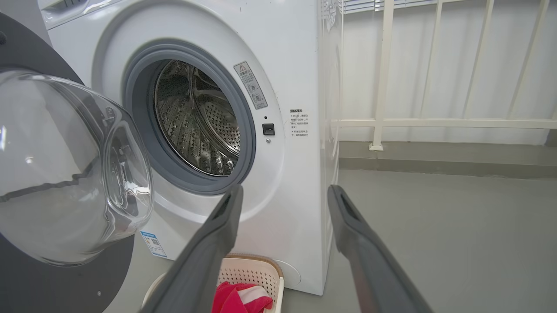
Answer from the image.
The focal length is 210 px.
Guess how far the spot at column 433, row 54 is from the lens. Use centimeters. 98.9
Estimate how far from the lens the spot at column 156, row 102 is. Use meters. 0.541
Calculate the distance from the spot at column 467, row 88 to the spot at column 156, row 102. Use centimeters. 137.3
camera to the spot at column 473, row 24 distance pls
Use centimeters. 91.9
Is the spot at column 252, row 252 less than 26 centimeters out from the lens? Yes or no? no
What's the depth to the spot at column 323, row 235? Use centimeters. 46.7
